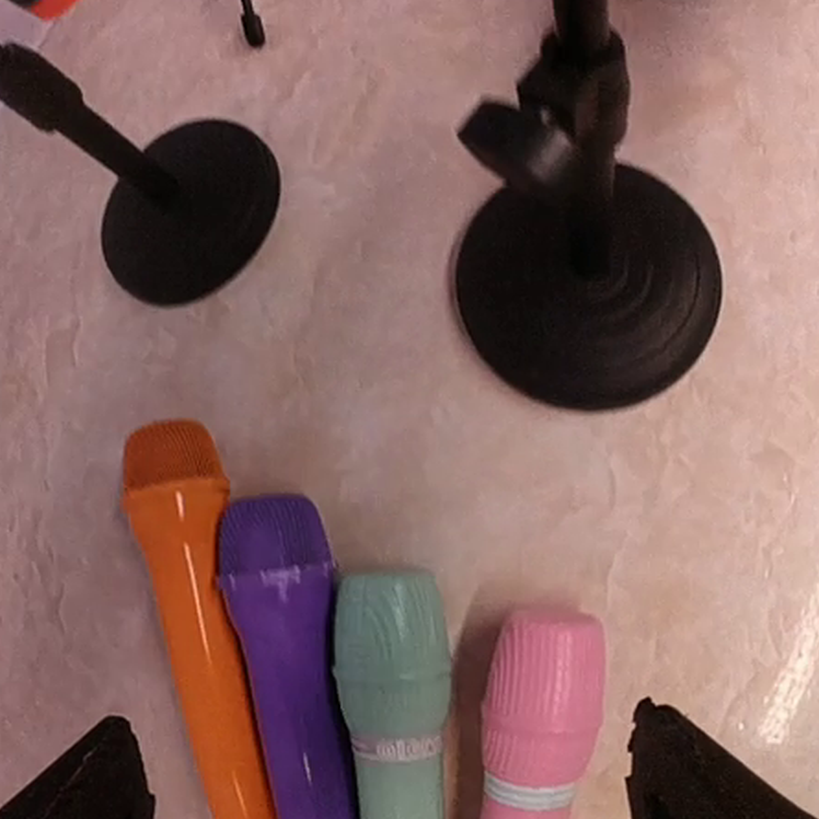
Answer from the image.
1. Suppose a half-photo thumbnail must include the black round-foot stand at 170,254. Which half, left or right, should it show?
Left
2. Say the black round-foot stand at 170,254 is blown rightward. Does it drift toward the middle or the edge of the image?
The middle
